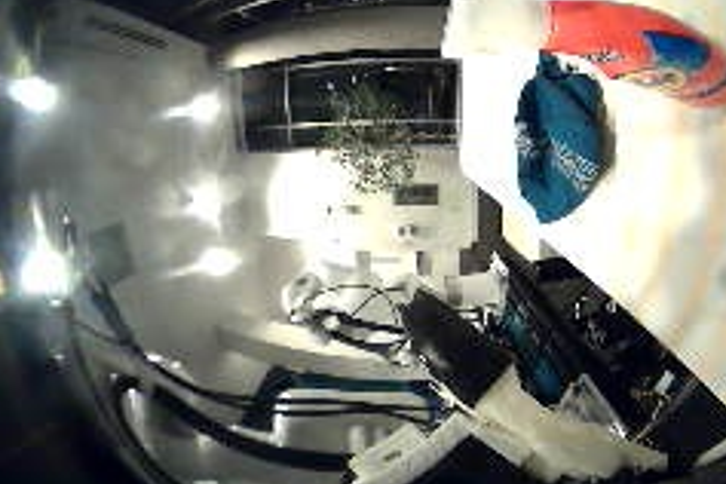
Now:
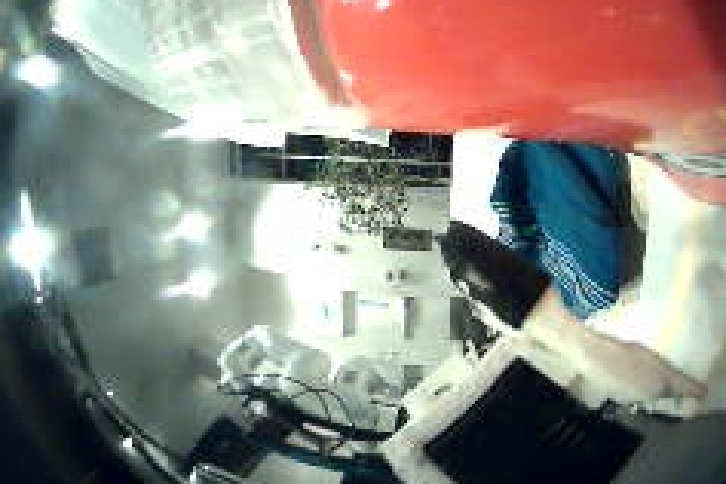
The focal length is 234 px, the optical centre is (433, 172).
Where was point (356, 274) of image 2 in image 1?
[369, 232]
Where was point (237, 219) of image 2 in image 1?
[250, 192]
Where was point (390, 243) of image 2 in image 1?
[400, 200]
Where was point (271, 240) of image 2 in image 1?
[284, 208]
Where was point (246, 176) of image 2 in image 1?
[253, 149]
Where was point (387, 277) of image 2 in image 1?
[399, 232]
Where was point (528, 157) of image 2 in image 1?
[537, 92]
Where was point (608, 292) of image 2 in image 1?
[593, 165]
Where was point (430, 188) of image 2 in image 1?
[437, 144]
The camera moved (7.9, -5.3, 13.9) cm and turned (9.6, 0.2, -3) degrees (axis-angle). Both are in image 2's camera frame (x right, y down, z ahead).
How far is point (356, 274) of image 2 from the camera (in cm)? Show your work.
Match in image 1: (369, 232)
Lens distortion: too large to triangulate
Estimated depth ~ 364.8 cm
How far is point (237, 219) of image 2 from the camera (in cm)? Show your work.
Match in image 1: (250, 192)
Lens distortion: too large to triangulate
Estimated depth ~ 341.7 cm
